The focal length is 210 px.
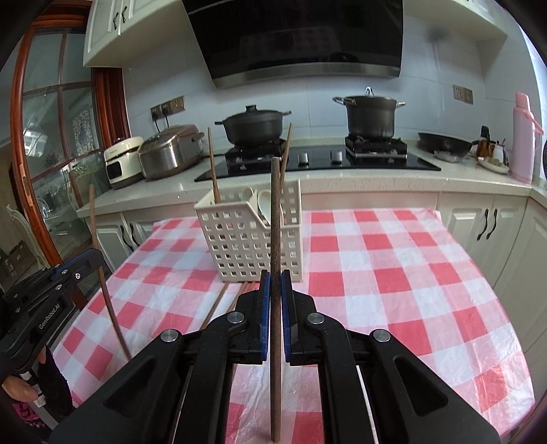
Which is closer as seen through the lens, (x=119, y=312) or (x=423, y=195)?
(x=119, y=312)

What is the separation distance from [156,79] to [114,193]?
74.5cm

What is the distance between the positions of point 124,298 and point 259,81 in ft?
3.525

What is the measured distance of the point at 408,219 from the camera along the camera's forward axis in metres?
0.456

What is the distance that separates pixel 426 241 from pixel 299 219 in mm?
303

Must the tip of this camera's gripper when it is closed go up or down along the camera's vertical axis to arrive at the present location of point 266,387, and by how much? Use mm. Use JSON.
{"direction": "down", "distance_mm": 147}

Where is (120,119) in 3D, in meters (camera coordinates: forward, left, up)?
(1.002, 1.039, 0.720)

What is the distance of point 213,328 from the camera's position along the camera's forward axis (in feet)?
0.224

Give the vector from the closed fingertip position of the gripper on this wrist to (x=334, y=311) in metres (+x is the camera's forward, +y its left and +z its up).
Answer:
(0.143, -0.084, -0.085)

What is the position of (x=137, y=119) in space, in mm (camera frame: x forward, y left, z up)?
(1056, 913, 707)

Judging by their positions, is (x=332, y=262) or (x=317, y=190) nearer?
(x=332, y=262)

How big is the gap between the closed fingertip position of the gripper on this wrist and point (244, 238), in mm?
181

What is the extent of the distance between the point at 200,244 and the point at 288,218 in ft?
0.803

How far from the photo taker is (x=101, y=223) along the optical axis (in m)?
0.754

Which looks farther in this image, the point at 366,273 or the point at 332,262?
the point at 332,262

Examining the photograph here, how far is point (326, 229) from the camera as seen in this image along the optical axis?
474mm

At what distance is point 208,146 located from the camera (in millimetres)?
1104

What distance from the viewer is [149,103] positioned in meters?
0.995

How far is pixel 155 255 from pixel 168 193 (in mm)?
221

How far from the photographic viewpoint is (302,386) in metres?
0.183

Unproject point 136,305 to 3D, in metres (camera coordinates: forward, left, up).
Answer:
(0.314, 0.259, -0.150)

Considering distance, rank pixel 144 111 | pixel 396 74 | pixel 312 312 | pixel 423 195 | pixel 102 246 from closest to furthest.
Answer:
pixel 312 312 → pixel 423 195 → pixel 396 74 → pixel 102 246 → pixel 144 111

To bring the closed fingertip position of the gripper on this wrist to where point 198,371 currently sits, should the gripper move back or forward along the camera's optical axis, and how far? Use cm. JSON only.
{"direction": "back", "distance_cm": 8.1}

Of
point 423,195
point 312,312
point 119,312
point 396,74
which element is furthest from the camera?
point 396,74

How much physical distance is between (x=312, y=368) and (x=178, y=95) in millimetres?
1340

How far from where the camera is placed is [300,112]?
3.134ft

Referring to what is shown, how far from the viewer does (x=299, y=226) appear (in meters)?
0.282
